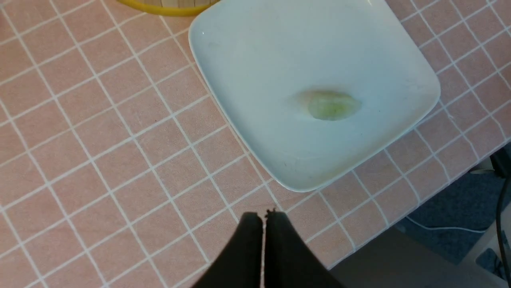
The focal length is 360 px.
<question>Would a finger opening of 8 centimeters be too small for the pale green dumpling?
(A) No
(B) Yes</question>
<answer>A</answer>
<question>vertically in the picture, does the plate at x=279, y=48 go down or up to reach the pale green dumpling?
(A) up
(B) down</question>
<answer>B</answer>
